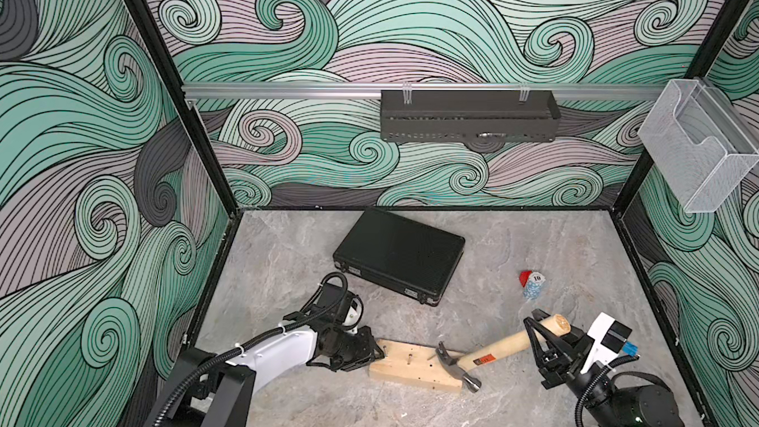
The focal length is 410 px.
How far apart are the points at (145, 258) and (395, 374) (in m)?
0.593
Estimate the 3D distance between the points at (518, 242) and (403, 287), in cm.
38.0
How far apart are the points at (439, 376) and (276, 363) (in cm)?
41.2
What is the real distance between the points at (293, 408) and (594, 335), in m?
0.621
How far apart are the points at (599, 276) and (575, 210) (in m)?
0.249
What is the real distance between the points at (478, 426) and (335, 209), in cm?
72.6
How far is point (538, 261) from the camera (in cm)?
111.2
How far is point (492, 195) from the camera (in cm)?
125.7
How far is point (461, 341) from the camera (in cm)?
96.3
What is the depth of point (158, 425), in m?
0.403
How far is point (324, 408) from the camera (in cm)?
85.9
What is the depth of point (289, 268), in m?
1.097
